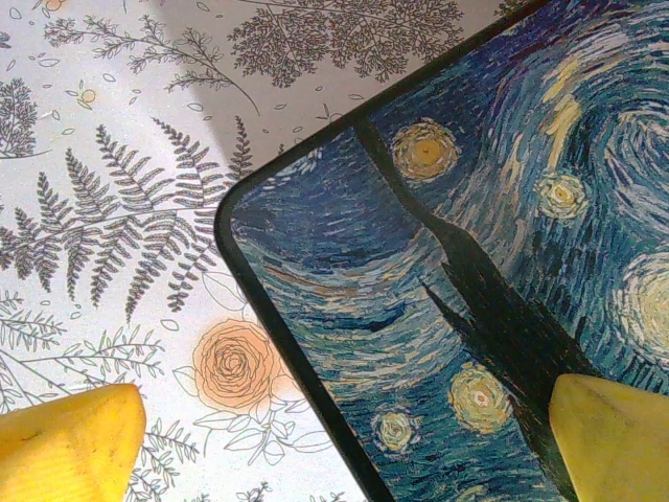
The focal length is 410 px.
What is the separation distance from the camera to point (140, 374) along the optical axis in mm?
185

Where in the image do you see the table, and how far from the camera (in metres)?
[106,157], 0.206 metres

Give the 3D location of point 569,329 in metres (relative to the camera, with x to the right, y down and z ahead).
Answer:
(0.055, 0.019, 0.097)

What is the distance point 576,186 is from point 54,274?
22.1 centimetres

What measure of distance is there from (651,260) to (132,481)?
209mm

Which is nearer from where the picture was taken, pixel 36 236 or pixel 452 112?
pixel 452 112

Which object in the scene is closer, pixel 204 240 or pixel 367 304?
pixel 367 304

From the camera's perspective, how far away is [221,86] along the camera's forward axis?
210 millimetres

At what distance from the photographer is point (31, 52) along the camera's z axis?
22.0cm

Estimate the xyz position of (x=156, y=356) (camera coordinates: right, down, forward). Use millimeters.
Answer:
(-83, 48, 186)

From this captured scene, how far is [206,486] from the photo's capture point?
174mm

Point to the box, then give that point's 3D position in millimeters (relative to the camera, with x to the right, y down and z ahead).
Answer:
(491, 209), at (39, -11, 103)

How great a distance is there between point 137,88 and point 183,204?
7.1 cm

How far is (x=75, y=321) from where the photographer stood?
0.191 metres

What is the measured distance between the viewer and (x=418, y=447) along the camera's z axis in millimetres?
94

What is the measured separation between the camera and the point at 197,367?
184mm

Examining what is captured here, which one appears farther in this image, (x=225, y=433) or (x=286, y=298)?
(x=225, y=433)

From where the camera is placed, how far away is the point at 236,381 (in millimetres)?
182

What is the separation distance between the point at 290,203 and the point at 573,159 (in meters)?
0.074
